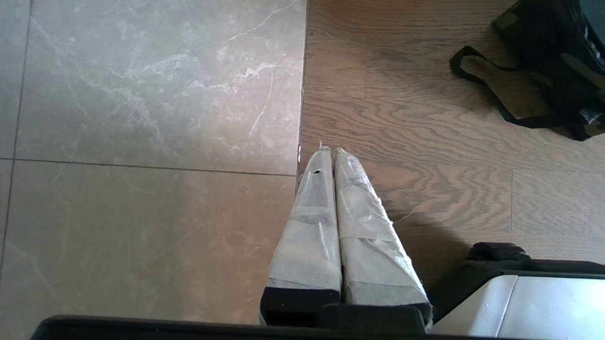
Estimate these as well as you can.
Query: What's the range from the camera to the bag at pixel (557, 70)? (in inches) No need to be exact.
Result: Roughly 21 in.
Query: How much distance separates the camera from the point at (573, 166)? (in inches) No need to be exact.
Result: Roughly 24 in.
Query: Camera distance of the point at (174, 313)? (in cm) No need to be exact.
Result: Roughly 62 cm.
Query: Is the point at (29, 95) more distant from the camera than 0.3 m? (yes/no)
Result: Yes.
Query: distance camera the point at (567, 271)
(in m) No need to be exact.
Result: Roughly 0.37 m.
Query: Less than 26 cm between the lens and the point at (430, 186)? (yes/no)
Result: No.
